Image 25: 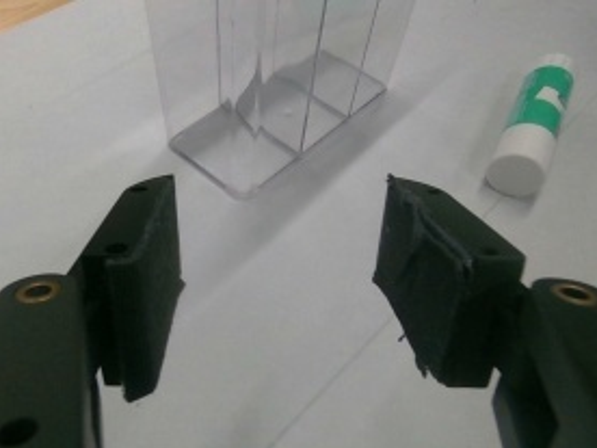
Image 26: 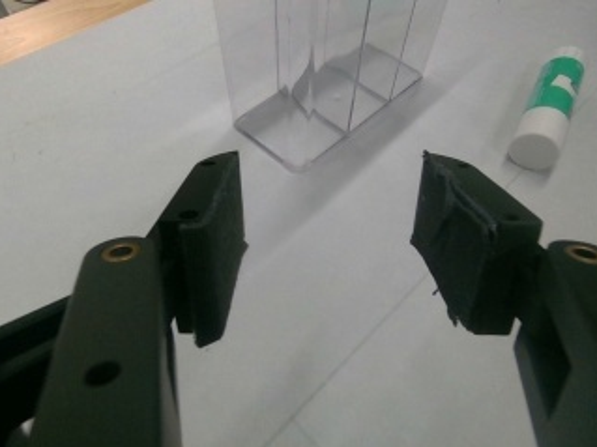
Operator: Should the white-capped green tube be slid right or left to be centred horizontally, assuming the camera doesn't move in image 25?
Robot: Left
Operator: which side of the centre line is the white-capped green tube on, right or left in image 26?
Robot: Right
